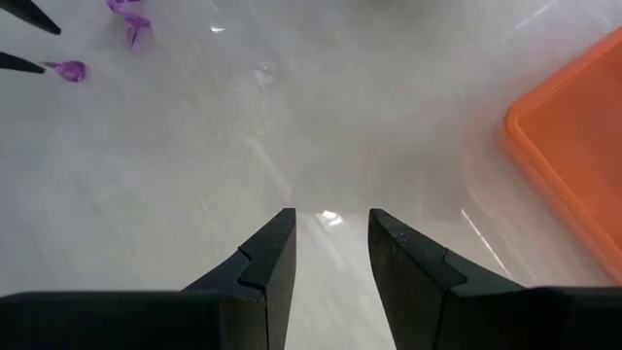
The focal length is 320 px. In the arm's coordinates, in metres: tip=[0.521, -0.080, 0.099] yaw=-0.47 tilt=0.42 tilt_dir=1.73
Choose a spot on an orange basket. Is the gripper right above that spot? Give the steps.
Orange basket: pixel (573, 165)
Spot straight below the gripper: (364, 200)
Offset right in the image ≈ 0.114 m
Offset up in the image ≈ 0.023 m
Image right, in the arm's axes = (cos(yaw), sin(yaw)) = (cos(-0.47), sin(-0.47)) = (0.892, -0.453)
Image up, in the arm's axes = (-sin(yaw), cos(yaw)) = (0.453, 0.892)
Move = offset right · image right + offset up · image up = 0.114 · (0.892, -0.453) + 0.023 · (0.453, 0.892) = (0.112, -0.031) m
New position = tip + move = (0.521, -0.080) + (0.112, -0.031) = (0.633, -0.111) m
Distance to move = √(0.112² + (-0.031)²) = 0.116 m
Lined up (within 0.02 m)? 0.116 ≥ 0.02, so no
